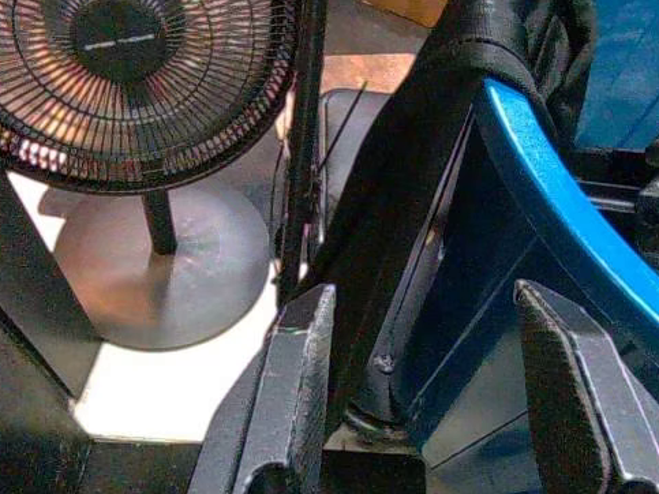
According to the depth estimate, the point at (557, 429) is 8.3 cm from the camera.
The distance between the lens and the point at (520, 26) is 19.4 cm.
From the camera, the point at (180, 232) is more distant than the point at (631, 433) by 78.6 cm.
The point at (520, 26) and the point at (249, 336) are 67.2 cm apart.
